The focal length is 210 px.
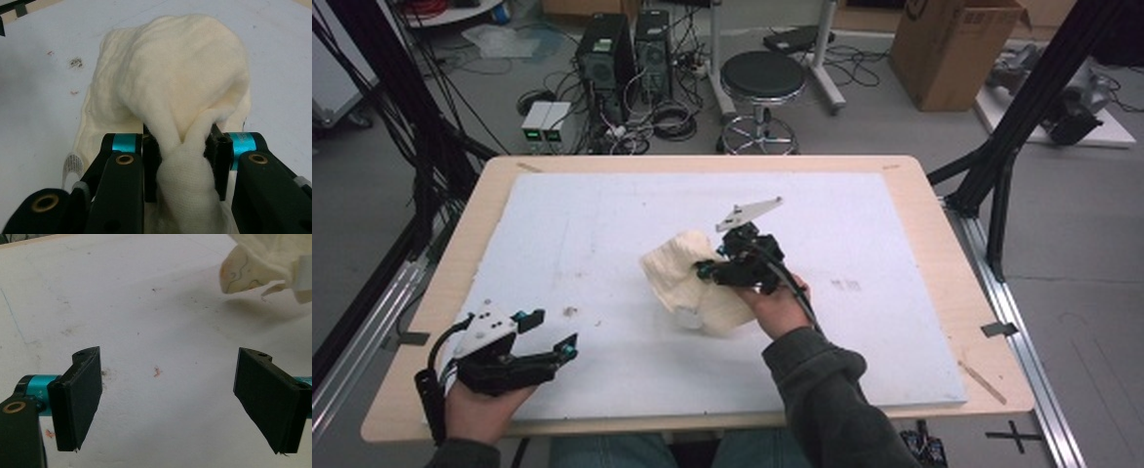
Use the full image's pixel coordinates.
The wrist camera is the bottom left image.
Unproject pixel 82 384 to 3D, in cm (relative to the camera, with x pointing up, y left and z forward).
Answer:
(-1.3, 2.8, 7.9)

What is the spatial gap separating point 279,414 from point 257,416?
1.3 cm

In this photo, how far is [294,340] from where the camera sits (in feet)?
0.779

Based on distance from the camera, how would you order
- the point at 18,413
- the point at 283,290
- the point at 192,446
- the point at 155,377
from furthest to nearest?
the point at 283,290, the point at 155,377, the point at 192,446, the point at 18,413

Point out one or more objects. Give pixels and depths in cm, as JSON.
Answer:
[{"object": "cloth", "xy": [278, 263], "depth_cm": 22.5}]

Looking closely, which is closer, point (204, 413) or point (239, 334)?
point (204, 413)

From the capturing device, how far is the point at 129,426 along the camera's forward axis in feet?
0.533

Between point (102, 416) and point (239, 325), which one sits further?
point (239, 325)

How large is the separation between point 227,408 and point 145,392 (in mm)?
70

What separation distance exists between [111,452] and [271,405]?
11.4cm

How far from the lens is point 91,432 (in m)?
0.157

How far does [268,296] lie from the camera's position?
0.293m

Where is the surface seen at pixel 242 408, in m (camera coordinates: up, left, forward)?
(-0.048, -0.072, 0.178)

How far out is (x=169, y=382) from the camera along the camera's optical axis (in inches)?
7.53

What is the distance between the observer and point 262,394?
86mm

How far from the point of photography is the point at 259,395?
8.8cm

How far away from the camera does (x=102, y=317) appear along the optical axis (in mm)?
246

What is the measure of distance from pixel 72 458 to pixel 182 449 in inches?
3.07
